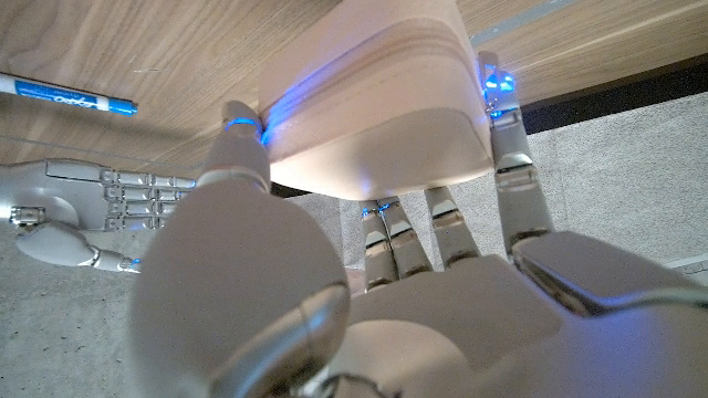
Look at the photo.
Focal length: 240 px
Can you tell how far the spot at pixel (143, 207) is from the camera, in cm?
38.6
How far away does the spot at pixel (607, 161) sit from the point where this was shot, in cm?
36.5
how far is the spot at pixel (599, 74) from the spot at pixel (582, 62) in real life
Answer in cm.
6.3
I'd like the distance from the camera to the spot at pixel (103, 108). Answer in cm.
32.6
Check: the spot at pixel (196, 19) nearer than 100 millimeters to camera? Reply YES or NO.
NO
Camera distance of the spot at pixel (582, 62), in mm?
333
